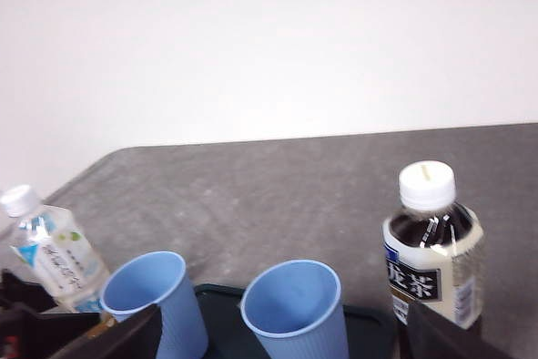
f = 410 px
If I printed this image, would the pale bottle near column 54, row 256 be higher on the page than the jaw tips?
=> Yes.
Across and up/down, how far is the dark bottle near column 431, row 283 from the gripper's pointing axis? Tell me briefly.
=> The gripper should go 8.9 cm right and 5.6 cm down.
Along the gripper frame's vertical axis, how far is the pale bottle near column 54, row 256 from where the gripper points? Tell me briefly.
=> Go 11.6 cm down.
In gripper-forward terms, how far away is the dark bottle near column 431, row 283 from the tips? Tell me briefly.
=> 11.4 cm in the pointing direction.
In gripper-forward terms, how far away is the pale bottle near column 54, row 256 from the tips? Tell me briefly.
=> 27.2 cm in the pointing direction.
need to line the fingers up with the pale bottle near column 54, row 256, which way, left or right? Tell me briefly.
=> The answer is left.
